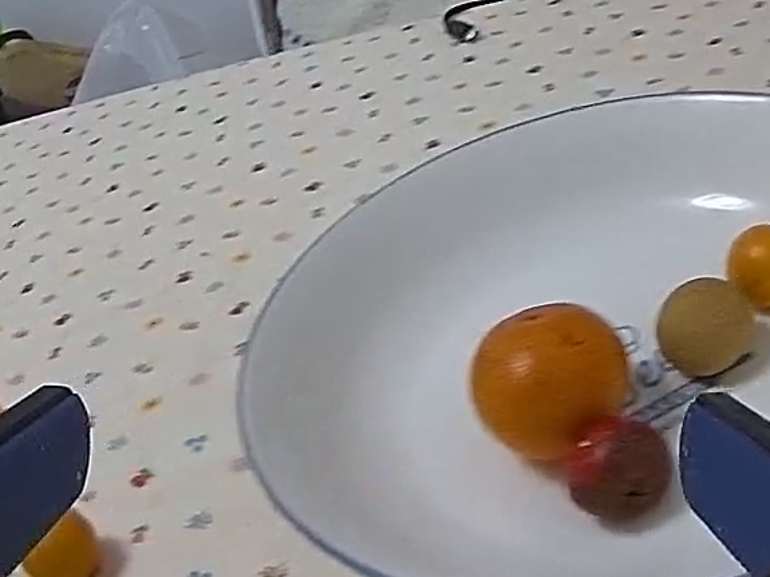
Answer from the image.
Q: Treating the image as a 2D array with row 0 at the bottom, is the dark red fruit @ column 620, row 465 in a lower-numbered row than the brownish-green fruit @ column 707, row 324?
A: yes
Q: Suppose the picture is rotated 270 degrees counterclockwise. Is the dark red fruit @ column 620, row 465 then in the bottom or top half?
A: bottom
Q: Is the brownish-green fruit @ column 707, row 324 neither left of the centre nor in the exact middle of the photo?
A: yes
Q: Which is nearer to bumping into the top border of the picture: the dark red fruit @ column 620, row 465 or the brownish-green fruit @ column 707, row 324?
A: the brownish-green fruit
